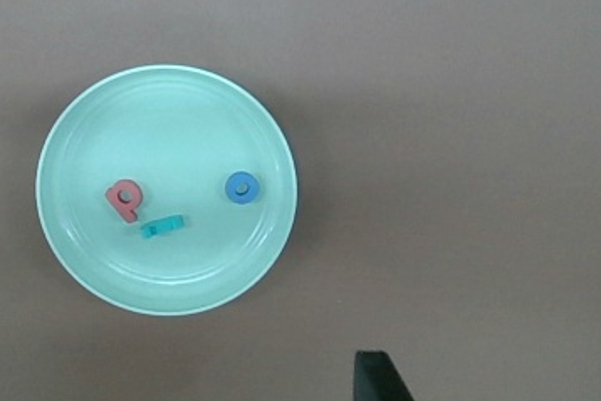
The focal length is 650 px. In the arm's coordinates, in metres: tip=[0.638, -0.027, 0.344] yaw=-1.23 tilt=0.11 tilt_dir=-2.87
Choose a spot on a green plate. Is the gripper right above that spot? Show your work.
Green plate: at (168, 128)
Going straight down, the gripper lands at: (194, 112)
Error right in the picture ≈ -0.020 m
Error up in the picture ≈ -0.012 m
Picture right, in the arm's axes = (cos(yaw), sin(yaw)) = (cos(-1.23), sin(-1.23)) = (0.334, -0.942)
Picture up, in the arm's axes = (-sin(yaw), cos(yaw)) = (0.942, 0.334)
Move = error right · picture right + error up · picture up = -0.020 · (0.334, -0.942) + (-0.012) · (0.942, 0.334) = (-0.018, 0.015) m
New position = tip + move = (0.638, -0.027) + (-0.018, 0.015) = (0.620, -0.012) m
Distance to move = √((-0.018)² + 0.015²) = 0.023 m
Lined up (within 0.02 m)? 0.023 ≥ 0.02, so no
